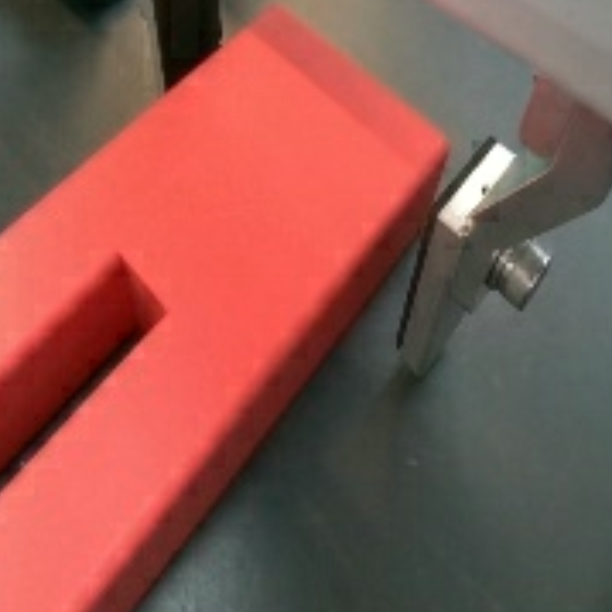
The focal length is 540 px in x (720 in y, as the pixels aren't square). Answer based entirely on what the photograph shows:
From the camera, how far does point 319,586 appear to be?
11.6 centimetres

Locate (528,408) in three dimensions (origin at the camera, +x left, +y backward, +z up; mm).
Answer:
(-56, -137, -19)

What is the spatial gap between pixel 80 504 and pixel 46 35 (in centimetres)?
14.0

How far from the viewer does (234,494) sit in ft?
0.401

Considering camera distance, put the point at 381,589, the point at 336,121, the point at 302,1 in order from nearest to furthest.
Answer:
the point at 381,589 → the point at 336,121 → the point at 302,1

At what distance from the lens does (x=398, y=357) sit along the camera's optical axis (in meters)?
0.140

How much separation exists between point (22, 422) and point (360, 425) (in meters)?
0.079

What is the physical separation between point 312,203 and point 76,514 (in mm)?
72

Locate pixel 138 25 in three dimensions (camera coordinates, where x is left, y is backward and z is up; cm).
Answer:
(6.0, -18.6, 7.5)

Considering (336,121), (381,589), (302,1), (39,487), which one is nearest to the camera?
(39,487)

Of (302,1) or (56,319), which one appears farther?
(302,1)

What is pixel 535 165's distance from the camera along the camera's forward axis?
0.335 feet

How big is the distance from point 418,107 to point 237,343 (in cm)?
10.2

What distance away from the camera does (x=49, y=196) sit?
122 mm

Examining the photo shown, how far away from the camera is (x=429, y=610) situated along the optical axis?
4.56 inches

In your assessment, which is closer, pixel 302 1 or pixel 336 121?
pixel 336 121

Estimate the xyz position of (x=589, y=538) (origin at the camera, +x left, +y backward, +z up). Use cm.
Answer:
(-6.4, -12.5, -4.0)

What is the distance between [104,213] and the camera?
0.121 m

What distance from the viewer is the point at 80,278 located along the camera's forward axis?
4.48 inches

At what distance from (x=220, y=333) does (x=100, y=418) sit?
0.027 meters

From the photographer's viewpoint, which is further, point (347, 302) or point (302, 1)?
point (302, 1)

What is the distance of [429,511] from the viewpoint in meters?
0.125

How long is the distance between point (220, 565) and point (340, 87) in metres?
0.096
